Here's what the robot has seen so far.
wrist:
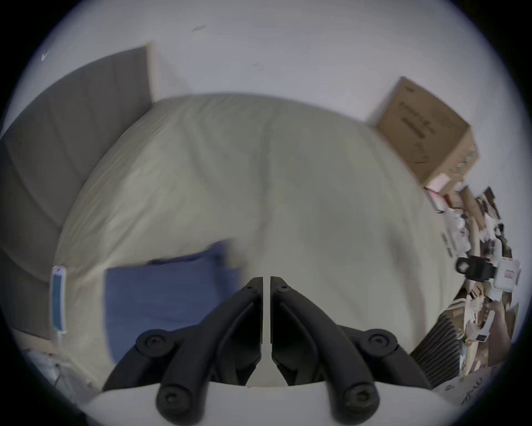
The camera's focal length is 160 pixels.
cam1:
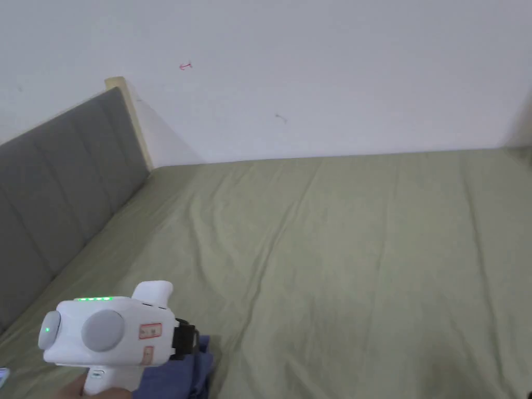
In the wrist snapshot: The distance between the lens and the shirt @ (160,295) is 19.3 cm.
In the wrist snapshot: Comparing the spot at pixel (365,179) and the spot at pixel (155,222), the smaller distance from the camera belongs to the spot at pixel (155,222).
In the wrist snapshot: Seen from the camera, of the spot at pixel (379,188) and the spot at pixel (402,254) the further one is the spot at pixel (379,188).
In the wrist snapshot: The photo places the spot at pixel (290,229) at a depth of 29.7 cm.
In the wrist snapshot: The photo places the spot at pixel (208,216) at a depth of 28.3 cm.
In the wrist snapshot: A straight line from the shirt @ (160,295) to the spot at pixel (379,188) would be 63.9 cm long.
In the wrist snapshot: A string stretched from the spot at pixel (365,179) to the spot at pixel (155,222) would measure 58.8 cm.
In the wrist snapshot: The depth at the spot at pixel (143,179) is 30.3 cm.
